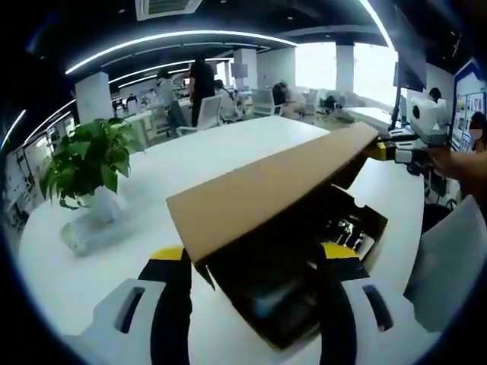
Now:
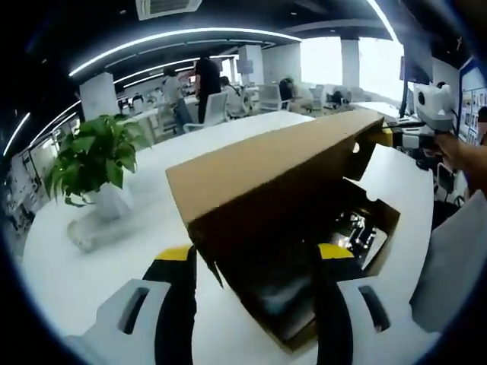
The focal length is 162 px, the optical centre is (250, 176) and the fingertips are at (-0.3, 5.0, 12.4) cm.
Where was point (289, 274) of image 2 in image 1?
[282, 277]
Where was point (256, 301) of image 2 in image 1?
[247, 304]
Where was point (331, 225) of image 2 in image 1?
[319, 231]
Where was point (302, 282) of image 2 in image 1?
[293, 285]
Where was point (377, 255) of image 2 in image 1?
[365, 259]
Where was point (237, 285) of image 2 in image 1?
[229, 290]
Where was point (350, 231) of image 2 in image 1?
[337, 237]
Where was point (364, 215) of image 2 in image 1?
[353, 221]
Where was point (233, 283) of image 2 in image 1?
[225, 288]
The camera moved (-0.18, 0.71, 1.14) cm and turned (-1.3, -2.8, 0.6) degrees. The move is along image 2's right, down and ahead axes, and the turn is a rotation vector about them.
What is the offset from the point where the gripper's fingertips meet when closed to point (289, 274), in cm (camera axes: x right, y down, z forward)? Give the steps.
Same point in image 1: (282, 277)
Lens distortion: too large to triangulate
Estimated depth ≈ 18.7 cm
Right of the camera ≈ 5.4 cm
Down from the camera ≈ 13.6 cm
From the fingertips = (right, down, depth) − fingertips = (5.4, 13.6, 18.7) − (-0.3, 5.0, 12.4) = (5.7, 8.6, 6.3) cm
If I closed now, would that point be between the fingertips? no
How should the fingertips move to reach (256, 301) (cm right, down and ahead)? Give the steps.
Same point in image 1: (247, 304)
Lens distortion: too large to triangulate
Estimated depth ≈ 16.1 cm
Right of the camera ≈ 0.8 cm
Down from the camera ≈ 16.1 cm
From the fingertips = (right, down, depth) − fingertips = (0.8, 16.1, 16.1) − (-0.3, 5.0, 12.4) = (1.1, 11.1, 3.7) cm
If I closed now, would that point be between the fingertips? no
